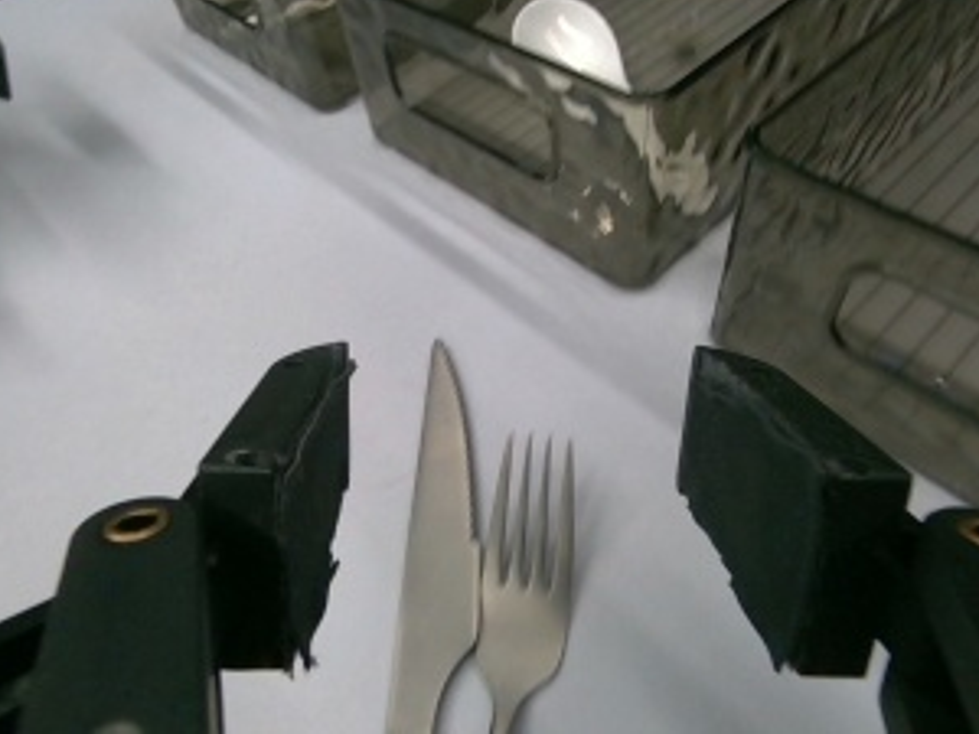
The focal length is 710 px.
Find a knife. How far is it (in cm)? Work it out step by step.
Position in the image: (438, 595)
Endpoints: (409, 537), (477, 544)
Size in pixels = sqrt((477 - 409)^2 + (544 - 537)^2) = 68 px
Physical size: about 1.9 cm
Depth = focal length * physical size / size in pixels = 710 * 1.9 / 68 = 19.8 cm
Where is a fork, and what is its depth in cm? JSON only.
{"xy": [527, 582], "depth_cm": 18.5}
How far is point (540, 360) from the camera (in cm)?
22.7
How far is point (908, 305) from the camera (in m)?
0.218
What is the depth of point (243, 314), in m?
0.260
